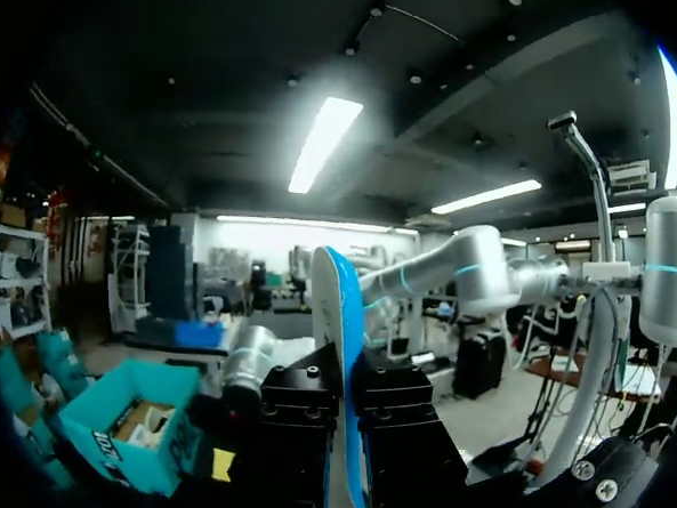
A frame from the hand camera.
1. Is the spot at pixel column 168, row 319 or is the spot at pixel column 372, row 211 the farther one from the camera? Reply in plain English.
Comparing how far the spot at pixel column 168, row 319 and the spot at pixel column 372, row 211 are from the camera, the farther is the spot at pixel column 372, row 211.
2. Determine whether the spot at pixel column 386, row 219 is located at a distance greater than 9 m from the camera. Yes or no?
No
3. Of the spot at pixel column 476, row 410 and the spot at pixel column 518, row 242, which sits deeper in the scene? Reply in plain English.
Between the spot at pixel column 476, row 410 and the spot at pixel column 518, row 242, the greater distance from the camera belongs to the spot at pixel column 518, row 242.
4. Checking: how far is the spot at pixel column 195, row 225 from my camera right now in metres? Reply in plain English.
The spot at pixel column 195, row 225 has a depth from the camera of 4.68 m.
